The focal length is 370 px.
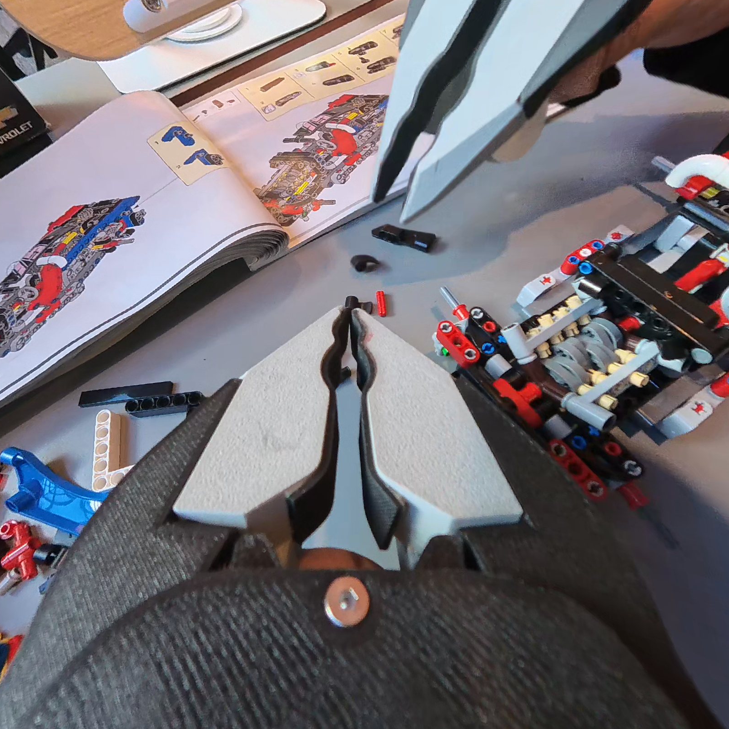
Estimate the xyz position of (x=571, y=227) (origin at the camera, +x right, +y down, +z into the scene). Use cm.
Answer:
(12.3, -8.3, 21.9)

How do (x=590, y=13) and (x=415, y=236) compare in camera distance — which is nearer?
(x=590, y=13)

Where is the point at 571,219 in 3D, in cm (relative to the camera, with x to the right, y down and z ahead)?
(12.5, -8.9, 22.2)

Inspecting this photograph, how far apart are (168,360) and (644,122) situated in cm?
35.0

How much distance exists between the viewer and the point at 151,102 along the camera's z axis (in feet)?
0.843

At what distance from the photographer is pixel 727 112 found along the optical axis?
25.3 centimetres

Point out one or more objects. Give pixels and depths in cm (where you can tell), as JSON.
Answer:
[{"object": "open instruction booklet", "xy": [103, 216], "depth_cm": 22.1}, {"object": "white monitor stand", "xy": [212, 18]}]

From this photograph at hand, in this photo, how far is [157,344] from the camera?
0.202 metres

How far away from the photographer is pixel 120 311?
0.599 ft

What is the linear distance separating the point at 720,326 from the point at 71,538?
0.270m

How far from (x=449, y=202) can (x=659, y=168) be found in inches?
5.10

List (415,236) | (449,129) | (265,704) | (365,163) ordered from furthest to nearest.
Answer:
(365,163) > (415,236) > (449,129) > (265,704)

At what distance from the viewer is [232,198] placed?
20.8cm

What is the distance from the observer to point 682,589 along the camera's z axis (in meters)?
0.144

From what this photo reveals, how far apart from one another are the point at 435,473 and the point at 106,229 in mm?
248

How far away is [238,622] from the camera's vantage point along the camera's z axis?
0.161 feet

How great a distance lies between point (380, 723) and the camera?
0.042 meters

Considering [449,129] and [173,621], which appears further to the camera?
[449,129]
